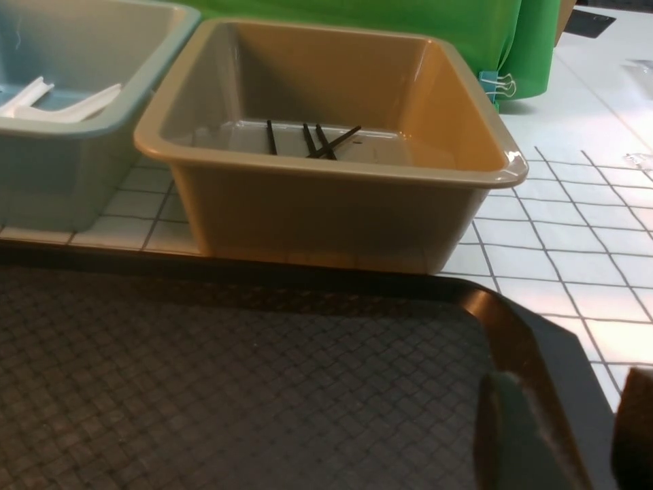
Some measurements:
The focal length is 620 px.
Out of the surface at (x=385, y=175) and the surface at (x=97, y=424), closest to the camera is the surface at (x=97, y=424).
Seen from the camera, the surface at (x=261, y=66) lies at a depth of 58.2 centimetres.
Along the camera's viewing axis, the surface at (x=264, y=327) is 35.1 centimetres out.
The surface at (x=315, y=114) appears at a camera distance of 60.6 centimetres.
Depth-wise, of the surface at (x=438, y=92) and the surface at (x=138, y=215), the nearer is the surface at (x=138, y=215).
